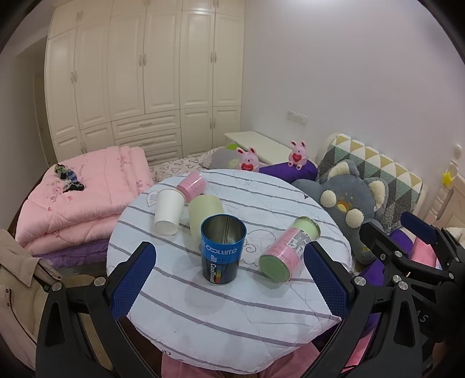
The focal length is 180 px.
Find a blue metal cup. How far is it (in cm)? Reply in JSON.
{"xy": [223, 233], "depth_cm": 29.5}
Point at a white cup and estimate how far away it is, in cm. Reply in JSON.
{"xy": [170, 200], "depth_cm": 37.8}
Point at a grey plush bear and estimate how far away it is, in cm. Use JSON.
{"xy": [354, 201], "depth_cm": 70.8}
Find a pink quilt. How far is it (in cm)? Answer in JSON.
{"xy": [118, 175], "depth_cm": 93.3}
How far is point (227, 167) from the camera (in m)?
1.34
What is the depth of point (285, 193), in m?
0.52
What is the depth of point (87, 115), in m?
1.32
